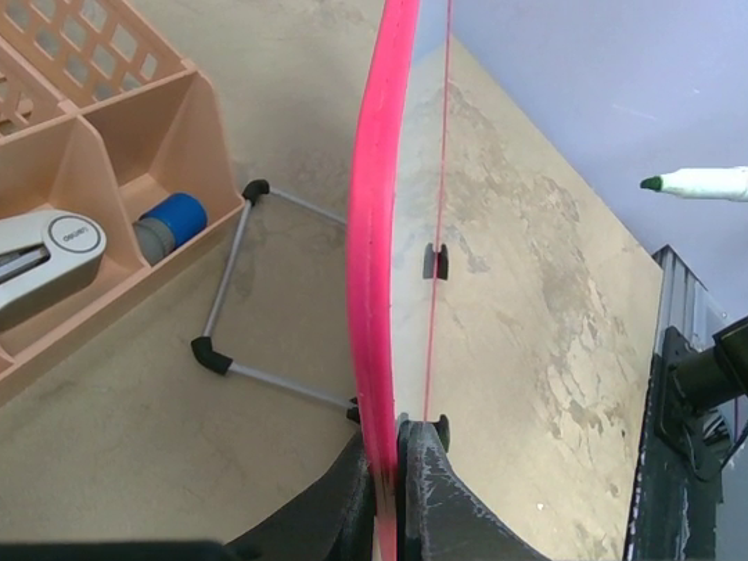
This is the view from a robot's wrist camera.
Query: If the image were flipped top to bottom before planning, on which side, left or right, would the marker at pixel (747,183) appear?
Result: right
Query: A helper must lay a rope straight from the camera to one object. Which requires the longest rope, the marker at pixel (747,183) or the stapler at pixel (24,256)?
Result: the stapler
Query: If you cropped inward from the left edge of this photo, which would be cut off first, the marker at pixel (747,183) or the stapler at pixel (24,256)?
Result: the stapler
Query: Pulling the stapler at pixel (24,256) toward the side edge of the photo it's closest to: right or left?
Result: left
